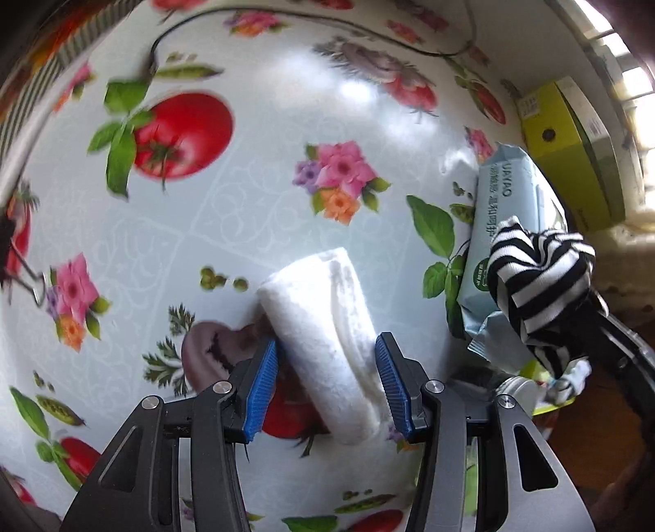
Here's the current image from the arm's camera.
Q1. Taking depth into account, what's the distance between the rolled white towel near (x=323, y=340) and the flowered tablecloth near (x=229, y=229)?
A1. 7.3 cm

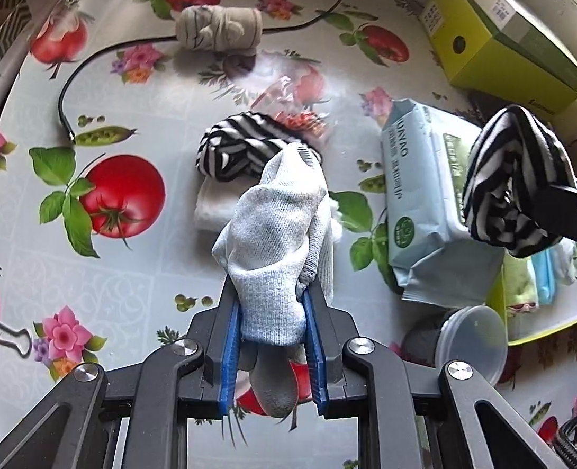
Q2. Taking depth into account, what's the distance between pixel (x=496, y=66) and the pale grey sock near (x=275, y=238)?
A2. 40.9 cm

